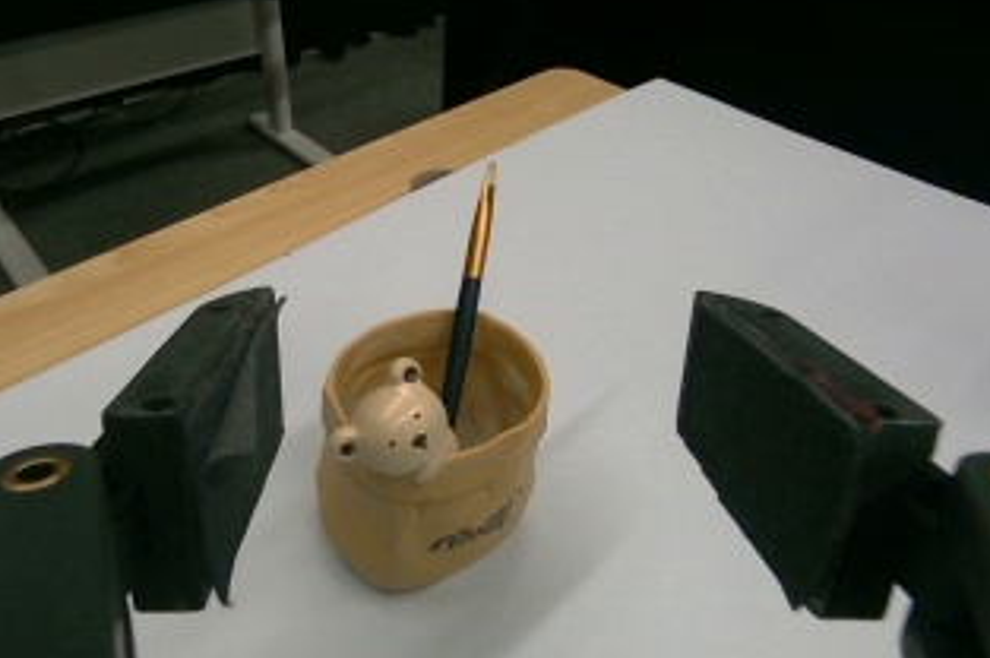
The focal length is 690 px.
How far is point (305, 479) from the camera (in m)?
0.29
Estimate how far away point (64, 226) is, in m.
1.57
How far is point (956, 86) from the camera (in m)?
0.63
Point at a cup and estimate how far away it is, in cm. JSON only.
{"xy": [431, 482], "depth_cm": 21.4}
